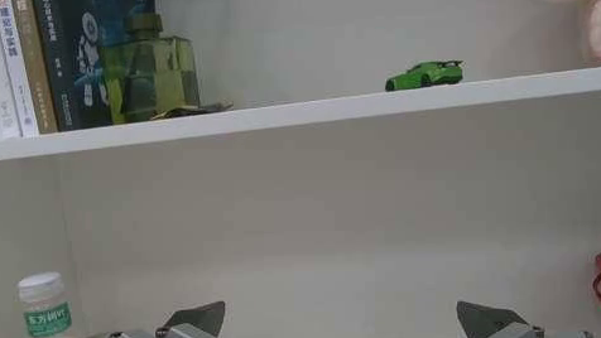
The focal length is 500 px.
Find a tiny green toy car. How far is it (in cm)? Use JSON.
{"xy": [426, 75], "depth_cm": 45.0}
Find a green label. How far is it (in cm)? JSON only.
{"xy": [48, 320], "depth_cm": 49.7}
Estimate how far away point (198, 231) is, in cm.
69.8
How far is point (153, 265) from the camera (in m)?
0.714
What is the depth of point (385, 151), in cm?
65.4
